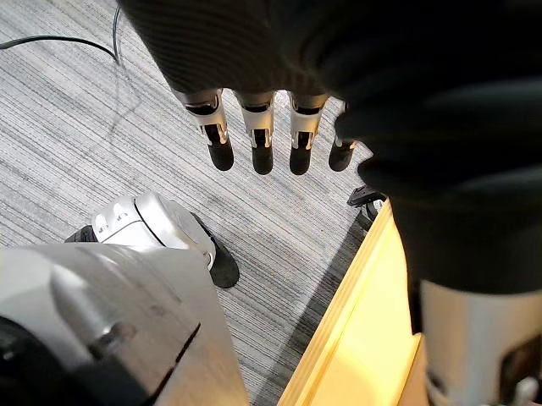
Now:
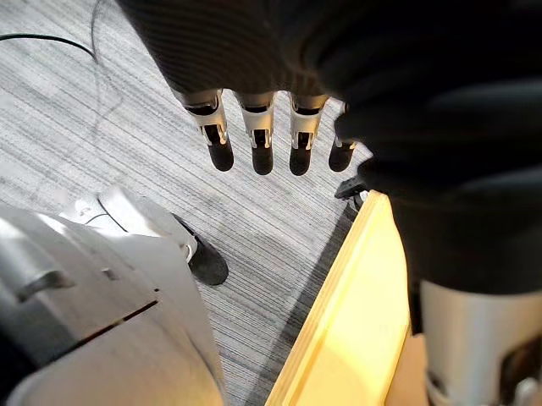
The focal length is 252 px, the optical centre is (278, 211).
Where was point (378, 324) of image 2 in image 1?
[390, 336]
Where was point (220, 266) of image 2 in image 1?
[232, 268]
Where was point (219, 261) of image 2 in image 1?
[231, 264]
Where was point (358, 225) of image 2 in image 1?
[373, 235]
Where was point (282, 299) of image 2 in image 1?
[292, 304]
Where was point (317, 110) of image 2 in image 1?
on the gripper
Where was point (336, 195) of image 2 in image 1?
[349, 202]
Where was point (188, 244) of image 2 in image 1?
[210, 251]
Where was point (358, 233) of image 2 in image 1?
[373, 242]
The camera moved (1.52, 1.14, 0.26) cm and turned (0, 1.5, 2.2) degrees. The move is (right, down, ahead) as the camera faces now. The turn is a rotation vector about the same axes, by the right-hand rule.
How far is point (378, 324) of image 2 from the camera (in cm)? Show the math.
Same point in image 1: (390, 336)
Lens distortion: small
Without the rotation = (390, 336) rotated by (0, -1.5, -2.2) degrees = (387, 330)
Shift in x = 387 - 378 = 9 px, too small to triangulate
Estimated depth ≈ 42.1 cm
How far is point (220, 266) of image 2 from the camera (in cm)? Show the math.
Same point in image 1: (232, 268)
Lens distortion: small
Without the rotation = (232, 268) rotated by (0, -1.5, -2.2) degrees = (227, 270)
Shift in x = 227 - 220 = 7 px, too small to triangulate
Estimated depth ≈ 54.1 cm
